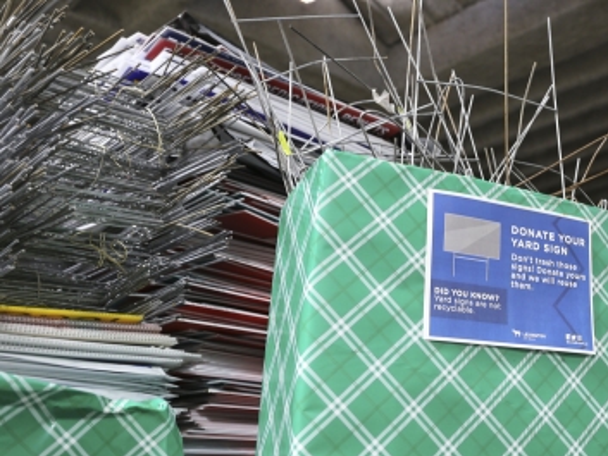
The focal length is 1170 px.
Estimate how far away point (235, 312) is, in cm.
200.8
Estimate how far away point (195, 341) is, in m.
1.968
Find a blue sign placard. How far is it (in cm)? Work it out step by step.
Location: (507, 276)
Edge pixels: (428, 238), (593, 317)
Apparent span = sqrt((593 - 428)**2 + (317 - 238)**2) = 183 px
Real span ~ 27.8 cm
Distance = focal length * real span / apparent span = 1170 * 27.8 / 183 = 177.7 cm
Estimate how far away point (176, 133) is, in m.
1.992
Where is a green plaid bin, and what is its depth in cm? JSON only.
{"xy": [446, 406], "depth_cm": 168.7}
